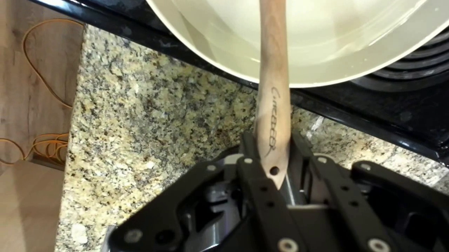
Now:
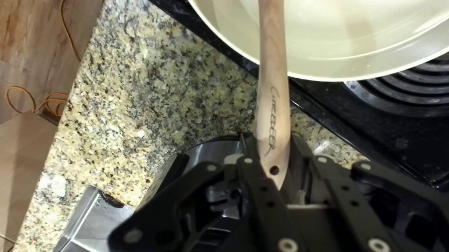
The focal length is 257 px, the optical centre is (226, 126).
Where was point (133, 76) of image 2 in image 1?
[130, 112]
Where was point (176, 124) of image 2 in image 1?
[183, 148]
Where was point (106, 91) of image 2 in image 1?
[106, 133]
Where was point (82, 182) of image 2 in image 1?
[102, 224]
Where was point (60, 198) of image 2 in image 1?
[83, 245]
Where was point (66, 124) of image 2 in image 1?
[73, 174]
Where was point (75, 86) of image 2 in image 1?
[73, 136]
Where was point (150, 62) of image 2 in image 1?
[143, 95]
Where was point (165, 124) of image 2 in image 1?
[172, 150]
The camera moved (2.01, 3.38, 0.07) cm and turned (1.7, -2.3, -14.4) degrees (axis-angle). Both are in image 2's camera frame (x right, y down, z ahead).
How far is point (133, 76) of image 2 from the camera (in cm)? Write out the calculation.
Same point in image 1: (130, 112)
Lens distortion: small
Corrected for the turn = (130, 112) rotated by (-1.7, 2.3, 14.4) degrees = (147, 98)
Disparity in y = 98 − 76 = 22 px
Pixels from centre = 98 − 126 = -28 px
Depth = (focal length × move down − pixels from centre × move ahead) / disparity = (257 × 3.38 − (-28) × 0.07) / 22 = (868.66 − (-1.96)) / 22 = 870.62 / 22 = 39.6 cm
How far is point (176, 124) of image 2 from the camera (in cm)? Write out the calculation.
Same point in image 1: (183, 148)
Lens distortion: small
Corrected for the turn = (183, 148) rotated by (-1.7, 2.3, 14.4) degrees = (188, 145)
Disparity in y = 145 − 124 = 21 px
Pixels from centre = 145 − 126 = 19 px
Depth = (focal length × move down − pixels from centre × move ahead) / disparity = (257 × 3.38 − 19 × 0.07) / 21 = (868.66 − 1.33) / 21 = 867.33 / 21 = 41.3 cm
